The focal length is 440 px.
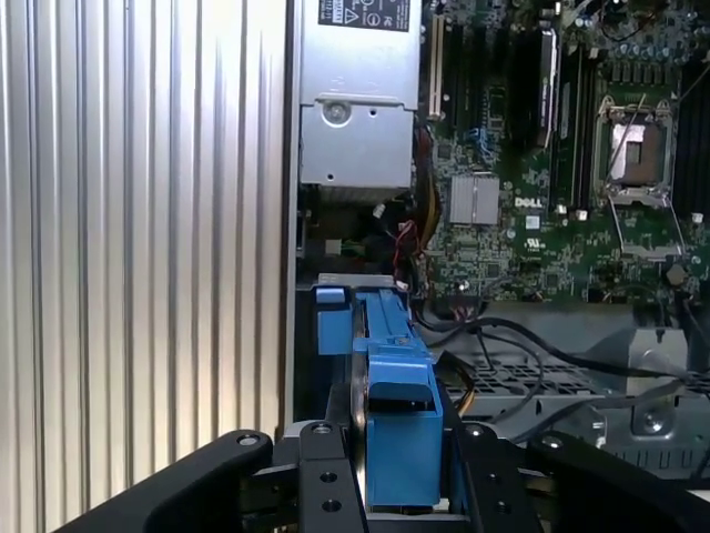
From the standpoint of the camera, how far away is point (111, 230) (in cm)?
39.8

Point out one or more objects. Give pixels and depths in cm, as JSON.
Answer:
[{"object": "carrier", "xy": [394, 379], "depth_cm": 12.2}, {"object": "power supply", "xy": [355, 123], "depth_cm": 24.3}]

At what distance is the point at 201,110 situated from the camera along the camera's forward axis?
0.398m

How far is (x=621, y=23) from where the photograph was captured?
39.8 centimetres

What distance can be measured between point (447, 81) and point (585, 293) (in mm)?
238

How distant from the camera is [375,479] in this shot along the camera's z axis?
0.396ft

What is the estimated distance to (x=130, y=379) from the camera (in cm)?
40.8

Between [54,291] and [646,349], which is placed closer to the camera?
[646,349]

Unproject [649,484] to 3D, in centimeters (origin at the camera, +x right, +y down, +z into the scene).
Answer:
(6.3, 4.6, 9.3)

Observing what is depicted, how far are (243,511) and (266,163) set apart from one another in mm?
347

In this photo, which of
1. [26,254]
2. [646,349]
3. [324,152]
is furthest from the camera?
[26,254]

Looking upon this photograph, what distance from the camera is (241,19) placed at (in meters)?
0.396

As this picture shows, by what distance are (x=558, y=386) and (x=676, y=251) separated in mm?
168

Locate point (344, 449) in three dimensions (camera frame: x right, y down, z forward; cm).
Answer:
(-0.3, 4.3, 10.6)

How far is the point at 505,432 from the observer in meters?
0.335

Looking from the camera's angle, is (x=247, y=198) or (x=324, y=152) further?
(x=247, y=198)

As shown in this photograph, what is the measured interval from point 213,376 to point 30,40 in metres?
0.341

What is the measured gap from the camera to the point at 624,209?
0.418 metres
